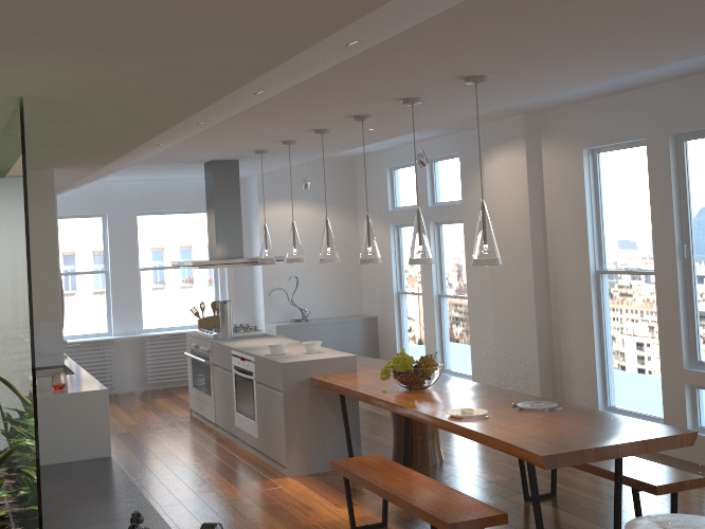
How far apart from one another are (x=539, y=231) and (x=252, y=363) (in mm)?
2758

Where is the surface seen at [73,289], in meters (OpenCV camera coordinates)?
(-3.32, 0.30, 11.06)

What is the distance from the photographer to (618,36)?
406 cm

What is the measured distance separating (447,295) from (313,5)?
7.99 metres

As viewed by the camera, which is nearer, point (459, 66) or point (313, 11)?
point (313, 11)

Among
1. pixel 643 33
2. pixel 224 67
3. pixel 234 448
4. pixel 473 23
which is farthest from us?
pixel 234 448

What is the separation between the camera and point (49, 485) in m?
5.47

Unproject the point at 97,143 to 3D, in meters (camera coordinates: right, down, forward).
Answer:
(-1.29, -0.61, 4.69)

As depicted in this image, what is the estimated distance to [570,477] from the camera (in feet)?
21.5

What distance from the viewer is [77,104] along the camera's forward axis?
339 cm

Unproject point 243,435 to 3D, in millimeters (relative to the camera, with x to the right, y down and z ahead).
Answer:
(-903, 1416, 7845)

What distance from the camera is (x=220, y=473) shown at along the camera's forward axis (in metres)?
7.10

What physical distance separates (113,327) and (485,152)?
16.6ft

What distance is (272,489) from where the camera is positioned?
6.59m

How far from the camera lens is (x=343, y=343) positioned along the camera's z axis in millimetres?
11319

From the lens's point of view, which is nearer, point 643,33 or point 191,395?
point 643,33

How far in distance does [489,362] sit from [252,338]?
2.32 m

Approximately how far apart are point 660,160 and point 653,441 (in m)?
2.97

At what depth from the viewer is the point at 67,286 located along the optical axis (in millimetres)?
11036

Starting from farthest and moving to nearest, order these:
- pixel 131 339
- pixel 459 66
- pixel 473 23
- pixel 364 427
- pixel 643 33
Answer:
1. pixel 131 339
2. pixel 364 427
3. pixel 459 66
4. pixel 643 33
5. pixel 473 23

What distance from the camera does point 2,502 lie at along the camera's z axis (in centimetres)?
527

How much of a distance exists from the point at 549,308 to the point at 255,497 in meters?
3.24

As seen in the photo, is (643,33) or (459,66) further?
(459,66)
